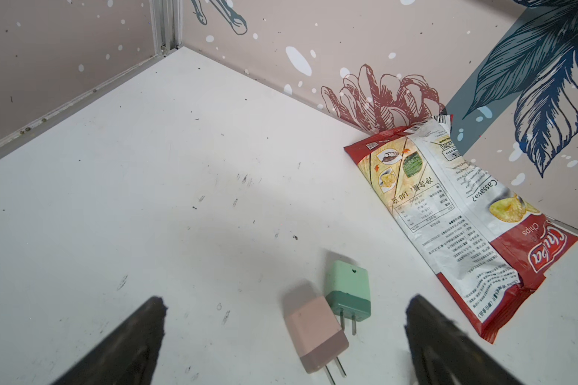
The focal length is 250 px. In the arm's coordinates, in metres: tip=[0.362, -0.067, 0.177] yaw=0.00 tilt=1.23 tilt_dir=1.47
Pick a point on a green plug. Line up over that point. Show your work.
Green plug: pixel (348, 277)
Going straight down, the gripper lands at: (224, 367)
Gap right in the image ≈ 0.113 m
Gap up in the image ≈ 0.069 m
Image right, in the arm's axes = (cos(yaw), sin(yaw)) = (cos(0.00), sin(0.00)) = (1.000, 0.000)
Image up, in the arm's axes = (-sin(yaw), cos(yaw)) = (0.000, 1.000)
Move = gap right × image right + gap up × image up = 0.113 × (1.000, 0.000) + 0.069 × (0.000, 1.000) = (0.113, 0.069) m
New position = tip + move = (0.362, -0.067) + (0.113, 0.069) = (0.475, 0.002) m
Distance to move = √(0.113² + 0.069²) = 0.132 m
Lined up to begin with (within 0.02 m)? 0.132 ≥ 0.02, so no
